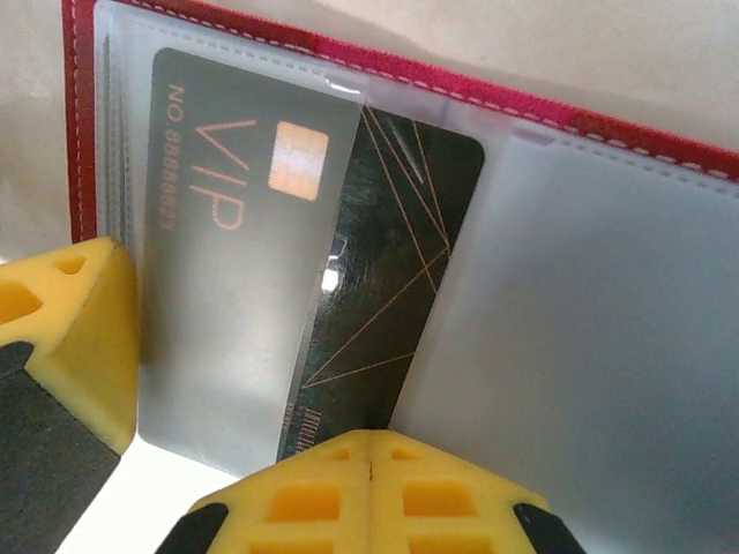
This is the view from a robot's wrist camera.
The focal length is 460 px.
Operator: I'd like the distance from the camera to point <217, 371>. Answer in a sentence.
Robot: Point <217, 371> sits about 9.7 centimeters away.
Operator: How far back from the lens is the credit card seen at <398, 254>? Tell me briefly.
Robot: Estimated at 7.5 centimeters.
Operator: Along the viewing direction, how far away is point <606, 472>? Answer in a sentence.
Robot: It's 7.5 centimeters away.
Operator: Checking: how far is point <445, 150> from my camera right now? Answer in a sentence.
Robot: It's 6.8 centimeters away.
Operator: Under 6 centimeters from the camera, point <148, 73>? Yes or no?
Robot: No.
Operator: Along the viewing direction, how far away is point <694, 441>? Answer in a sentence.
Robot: Its depth is about 6.8 centimeters.
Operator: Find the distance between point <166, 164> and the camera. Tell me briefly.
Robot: Around 8.4 centimeters.
